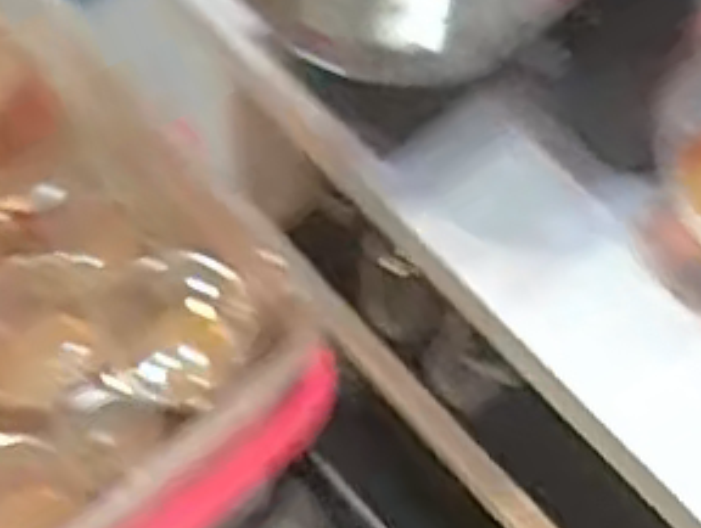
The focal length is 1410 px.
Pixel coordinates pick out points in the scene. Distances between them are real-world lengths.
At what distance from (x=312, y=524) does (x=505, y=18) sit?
983 millimetres

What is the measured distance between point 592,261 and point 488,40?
0.179 metres

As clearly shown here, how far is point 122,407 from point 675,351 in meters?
0.323

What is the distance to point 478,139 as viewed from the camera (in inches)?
27.17

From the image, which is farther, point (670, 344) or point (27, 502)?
point (27, 502)

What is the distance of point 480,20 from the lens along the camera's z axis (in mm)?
549

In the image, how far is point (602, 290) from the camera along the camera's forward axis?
69.5cm

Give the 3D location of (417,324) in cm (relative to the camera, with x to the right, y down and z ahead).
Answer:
(5.0, 4.6, 106.5)

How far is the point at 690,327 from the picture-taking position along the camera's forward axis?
0.691 metres

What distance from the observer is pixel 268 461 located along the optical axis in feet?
2.727

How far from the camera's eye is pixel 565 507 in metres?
1.180

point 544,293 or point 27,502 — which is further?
point 27,502

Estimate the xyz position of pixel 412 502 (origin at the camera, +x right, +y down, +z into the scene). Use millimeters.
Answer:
(61, 234, 1398)

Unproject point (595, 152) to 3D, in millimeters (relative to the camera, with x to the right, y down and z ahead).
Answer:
(118, -54, 688)

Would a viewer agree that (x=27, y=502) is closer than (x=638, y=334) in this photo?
No

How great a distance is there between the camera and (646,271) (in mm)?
697

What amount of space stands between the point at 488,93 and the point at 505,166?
3.8 centimetres

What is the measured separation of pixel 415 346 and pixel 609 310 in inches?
15.77

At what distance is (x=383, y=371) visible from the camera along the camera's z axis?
1.091 metres

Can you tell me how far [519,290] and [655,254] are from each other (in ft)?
0.229

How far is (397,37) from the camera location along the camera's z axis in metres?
0.558
